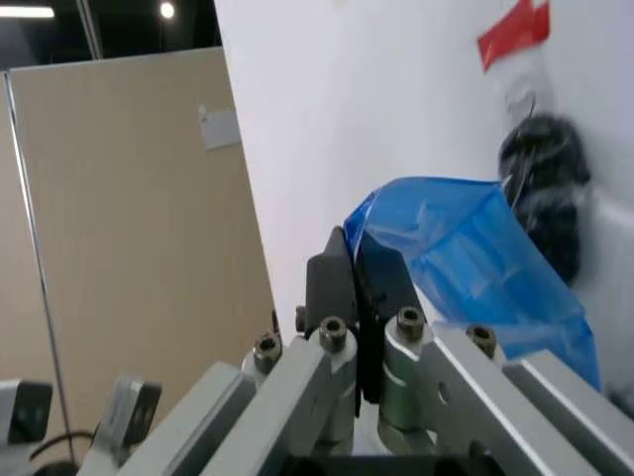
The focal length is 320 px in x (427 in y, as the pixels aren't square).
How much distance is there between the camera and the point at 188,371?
2076mm

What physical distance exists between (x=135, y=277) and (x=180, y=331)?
38.4 cm

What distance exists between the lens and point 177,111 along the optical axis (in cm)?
216.7

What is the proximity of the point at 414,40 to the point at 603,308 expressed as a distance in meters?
0.271

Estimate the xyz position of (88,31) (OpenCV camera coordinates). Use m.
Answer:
(-2.452, -1.711, 3.452)

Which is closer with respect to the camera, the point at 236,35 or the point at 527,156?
the point at 527,156

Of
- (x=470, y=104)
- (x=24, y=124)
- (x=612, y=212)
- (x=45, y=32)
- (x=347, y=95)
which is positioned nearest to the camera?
(x=612, y=212)

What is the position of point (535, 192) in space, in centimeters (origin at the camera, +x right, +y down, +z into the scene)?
(17.4, -2.8, 24.7)

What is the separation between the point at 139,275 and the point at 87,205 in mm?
437

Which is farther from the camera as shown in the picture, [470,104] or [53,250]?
[53,250]

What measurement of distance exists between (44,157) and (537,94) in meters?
2.444

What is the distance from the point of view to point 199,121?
7.246 ft

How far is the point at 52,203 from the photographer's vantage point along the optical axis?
1.891 metres

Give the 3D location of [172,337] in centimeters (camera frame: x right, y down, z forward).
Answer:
(-90.8, 47.1, 206.2)

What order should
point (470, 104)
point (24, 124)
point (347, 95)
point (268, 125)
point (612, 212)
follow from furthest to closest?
point (24, 124), point (268, 125), point (347, 95), point (470, 104), point (612, 212)

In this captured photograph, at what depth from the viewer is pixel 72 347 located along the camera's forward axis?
6.170ft

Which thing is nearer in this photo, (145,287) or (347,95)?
(347,95)

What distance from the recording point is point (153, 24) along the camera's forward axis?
4072mm

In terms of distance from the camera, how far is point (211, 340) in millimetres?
2139

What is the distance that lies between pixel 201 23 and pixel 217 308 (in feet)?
10.773

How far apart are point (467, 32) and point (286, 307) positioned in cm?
66.1

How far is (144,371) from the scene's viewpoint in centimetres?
198.5

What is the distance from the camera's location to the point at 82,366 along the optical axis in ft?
6.195
